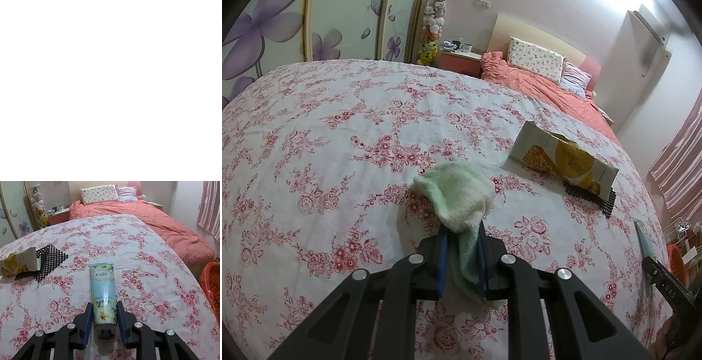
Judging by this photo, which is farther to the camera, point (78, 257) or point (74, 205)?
point (74, 205)

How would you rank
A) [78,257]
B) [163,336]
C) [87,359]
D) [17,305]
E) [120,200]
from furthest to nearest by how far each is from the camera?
1. [120,200]
2. [78,257]
3. [17,305]
4. [87,359]
5. [163,336]

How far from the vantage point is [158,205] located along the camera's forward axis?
1907 mm

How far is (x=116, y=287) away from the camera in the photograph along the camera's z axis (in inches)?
5.78

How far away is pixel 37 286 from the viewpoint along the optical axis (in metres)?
0.148

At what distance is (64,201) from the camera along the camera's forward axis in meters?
1.697

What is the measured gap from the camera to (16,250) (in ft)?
0.805

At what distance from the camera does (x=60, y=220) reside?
165.9cm

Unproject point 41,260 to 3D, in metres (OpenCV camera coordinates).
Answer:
(-0.139, -0.023, 0.185)

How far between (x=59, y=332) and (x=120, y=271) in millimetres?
127

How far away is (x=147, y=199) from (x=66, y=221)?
195.7 cm

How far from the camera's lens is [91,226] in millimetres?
292

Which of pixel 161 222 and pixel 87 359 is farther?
pixel 161 222

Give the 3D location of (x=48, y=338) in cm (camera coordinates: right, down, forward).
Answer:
(-4.5, 5.0, 5.8)

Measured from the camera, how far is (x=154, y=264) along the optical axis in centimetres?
17.8

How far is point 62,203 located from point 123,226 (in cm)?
213.0

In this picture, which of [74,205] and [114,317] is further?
[74,205]

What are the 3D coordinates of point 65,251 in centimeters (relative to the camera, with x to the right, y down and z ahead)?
(-9.5, -4.3, 21.2)

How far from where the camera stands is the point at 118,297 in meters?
0.136

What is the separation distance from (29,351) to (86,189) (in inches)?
85.44

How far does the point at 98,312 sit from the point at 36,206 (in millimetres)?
2267

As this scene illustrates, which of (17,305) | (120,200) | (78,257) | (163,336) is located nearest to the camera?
(163,336)

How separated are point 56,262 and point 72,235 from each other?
0.105 meters
